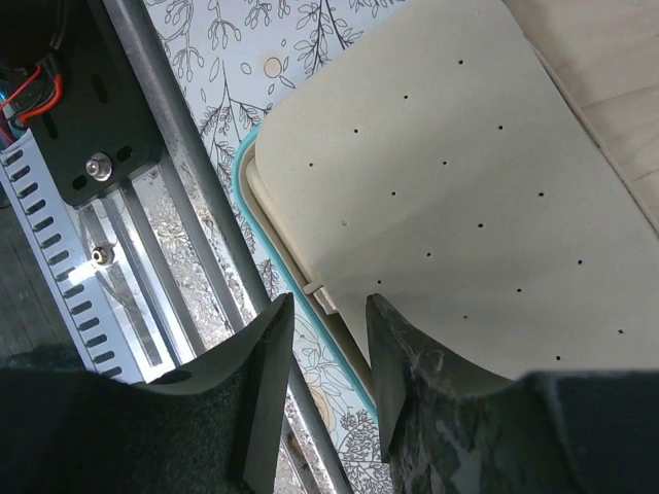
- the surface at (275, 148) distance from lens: 14.8 centimeters
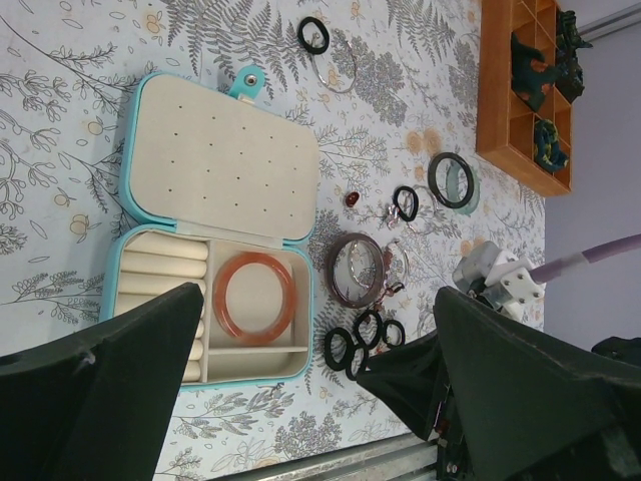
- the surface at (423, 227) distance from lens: 49.6 centimeters
